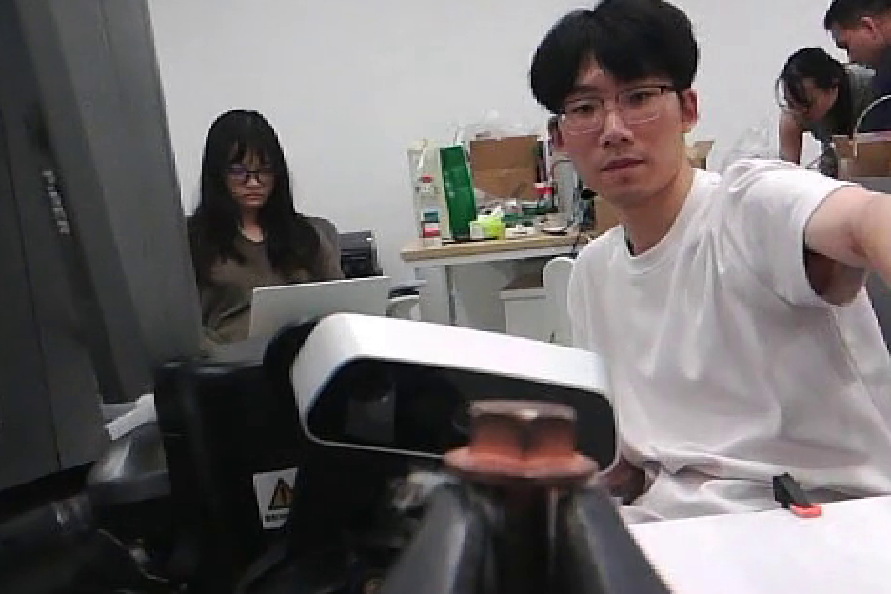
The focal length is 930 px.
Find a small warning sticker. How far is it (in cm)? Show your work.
Position in the image: (277, 499)
Opposite edges: (275, 471), (275, 528)
Apparent size = 528 - 471 = 57 px
Actual size ≈ 1.5 cm
Depth = focal length × actual size / apparent size = 930 × 1.5 / 57 = 24.5 cm
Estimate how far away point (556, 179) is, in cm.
344.0
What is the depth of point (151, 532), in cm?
27.3
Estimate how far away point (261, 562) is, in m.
0.22
